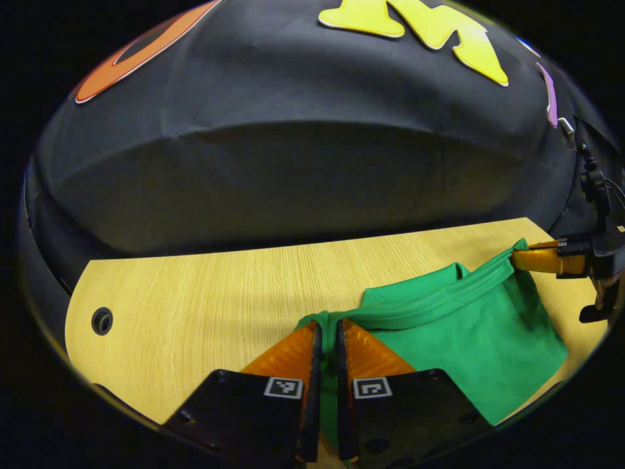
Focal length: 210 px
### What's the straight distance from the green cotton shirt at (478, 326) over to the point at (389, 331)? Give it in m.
Looks like 0.107 meters.

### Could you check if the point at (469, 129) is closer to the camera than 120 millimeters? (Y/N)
N

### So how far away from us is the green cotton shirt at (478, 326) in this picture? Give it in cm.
About 15.1 centimeters.

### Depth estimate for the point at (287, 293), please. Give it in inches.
8.4 inches, roughly.

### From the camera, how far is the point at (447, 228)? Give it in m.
Approximately 0.313 meters.

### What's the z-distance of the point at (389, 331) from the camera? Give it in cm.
16.8 centimeters.

